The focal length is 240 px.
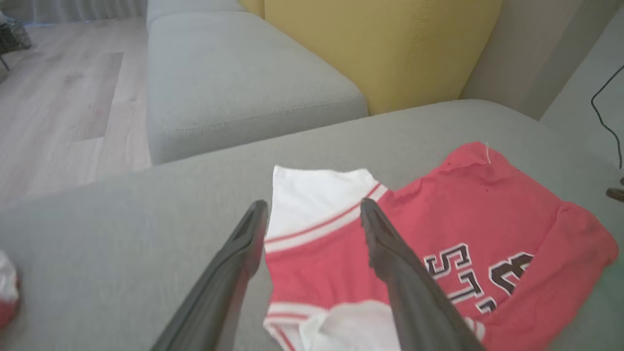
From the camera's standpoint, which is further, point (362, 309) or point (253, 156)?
point (253, 156)

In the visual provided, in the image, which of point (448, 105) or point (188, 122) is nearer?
point (188, 122)

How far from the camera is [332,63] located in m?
0.839

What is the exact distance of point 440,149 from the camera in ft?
1.370

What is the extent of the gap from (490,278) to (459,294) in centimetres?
4.4

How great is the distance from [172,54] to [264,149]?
0.604 m

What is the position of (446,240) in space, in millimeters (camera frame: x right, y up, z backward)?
(151, -80, -261)

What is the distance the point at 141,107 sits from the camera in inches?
45.82

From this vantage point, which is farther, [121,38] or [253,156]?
[121,38]

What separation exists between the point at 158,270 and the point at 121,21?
3.237 meters

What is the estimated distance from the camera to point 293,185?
31.4 centimetres

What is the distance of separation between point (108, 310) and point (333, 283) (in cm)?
20.7

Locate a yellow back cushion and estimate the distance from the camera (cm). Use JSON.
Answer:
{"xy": [390, 48], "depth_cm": 60.9}

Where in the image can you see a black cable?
[598,116]

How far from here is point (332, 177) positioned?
0.320m

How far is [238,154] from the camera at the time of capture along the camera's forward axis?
0.383 metres

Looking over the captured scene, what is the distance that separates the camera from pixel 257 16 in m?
1.276

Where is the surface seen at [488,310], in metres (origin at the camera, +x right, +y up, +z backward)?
(0.164, -0.132, -0.212)

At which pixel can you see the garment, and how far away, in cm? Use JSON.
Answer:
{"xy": [463, 205], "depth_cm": 29.9}

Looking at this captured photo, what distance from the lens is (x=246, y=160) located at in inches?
14.62
